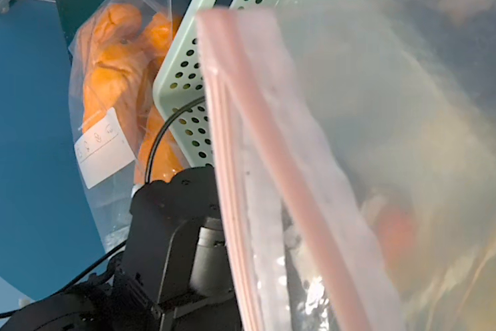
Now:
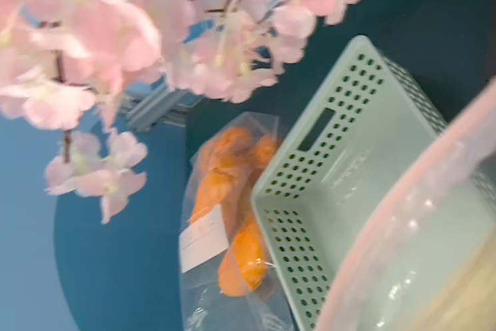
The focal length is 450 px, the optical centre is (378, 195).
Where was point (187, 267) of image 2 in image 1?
[92, 182]
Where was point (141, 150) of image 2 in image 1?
out of view
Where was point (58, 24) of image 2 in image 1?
out of view
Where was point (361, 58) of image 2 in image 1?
out of view
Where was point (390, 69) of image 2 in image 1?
out of view
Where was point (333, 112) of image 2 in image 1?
out of view
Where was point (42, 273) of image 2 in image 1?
out of view
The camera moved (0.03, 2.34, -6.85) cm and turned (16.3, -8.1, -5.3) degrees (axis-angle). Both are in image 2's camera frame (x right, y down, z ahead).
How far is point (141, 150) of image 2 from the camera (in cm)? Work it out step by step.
In image 1: out of view, so can't triangulate
Estimated depth ≈ 31.4 cm
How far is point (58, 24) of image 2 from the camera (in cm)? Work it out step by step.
In image 1: out of view, so can't triangulate
Estimated depth ≈ 20.7 cm
